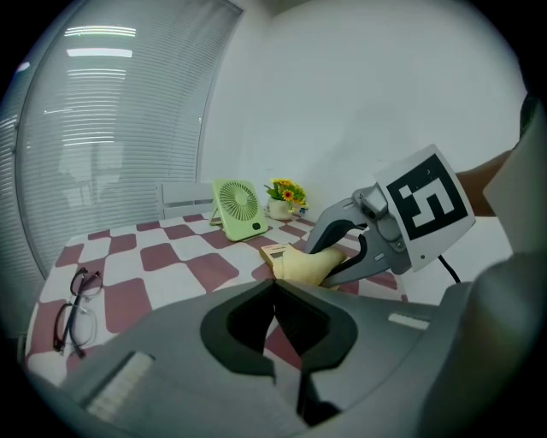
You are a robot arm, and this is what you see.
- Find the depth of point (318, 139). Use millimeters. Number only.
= 501
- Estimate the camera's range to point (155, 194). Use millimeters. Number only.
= 501
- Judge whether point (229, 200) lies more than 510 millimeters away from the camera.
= Nope
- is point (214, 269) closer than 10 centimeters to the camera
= Nope
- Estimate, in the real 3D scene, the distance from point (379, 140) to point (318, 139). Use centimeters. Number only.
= 24.9
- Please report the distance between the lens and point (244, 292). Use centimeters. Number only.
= 7.9
